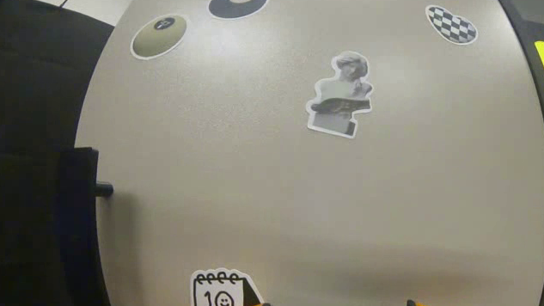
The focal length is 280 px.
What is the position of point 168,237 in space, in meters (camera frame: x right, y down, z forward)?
(-0.064, 0.053, 0.149)

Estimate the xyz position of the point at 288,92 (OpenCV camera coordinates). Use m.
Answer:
(0.009, -0.044, 0.171)

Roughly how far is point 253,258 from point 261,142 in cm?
7.6

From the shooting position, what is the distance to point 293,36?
185 mm

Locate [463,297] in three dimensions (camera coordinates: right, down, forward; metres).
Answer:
(0.127, 0.111, 0.127)

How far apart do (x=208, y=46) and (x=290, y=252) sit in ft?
0.547

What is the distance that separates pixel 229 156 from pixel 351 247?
0.094 meters

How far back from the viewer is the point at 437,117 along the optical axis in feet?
0.544

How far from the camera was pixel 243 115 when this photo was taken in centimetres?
16.9

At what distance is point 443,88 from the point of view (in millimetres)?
173

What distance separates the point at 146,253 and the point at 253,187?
0.083 metres

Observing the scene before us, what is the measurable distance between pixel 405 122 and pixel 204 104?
13.2 centimetres

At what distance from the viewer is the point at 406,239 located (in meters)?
0.143

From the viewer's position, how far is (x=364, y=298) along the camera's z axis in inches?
5.23

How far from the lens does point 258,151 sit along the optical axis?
162 millimetres

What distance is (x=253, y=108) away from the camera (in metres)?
0.170

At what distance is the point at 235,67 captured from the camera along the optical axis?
0.585 feet

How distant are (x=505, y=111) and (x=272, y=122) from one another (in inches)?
7.64
